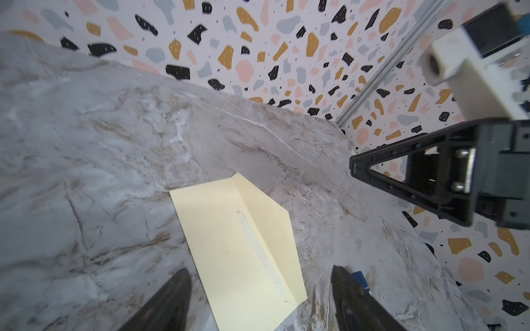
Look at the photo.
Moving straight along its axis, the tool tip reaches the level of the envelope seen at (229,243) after 14.2 centimeters.
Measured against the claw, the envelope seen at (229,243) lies left.
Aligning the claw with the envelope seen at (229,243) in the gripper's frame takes 4.5 centimeters left and 12.1 centimeters down.
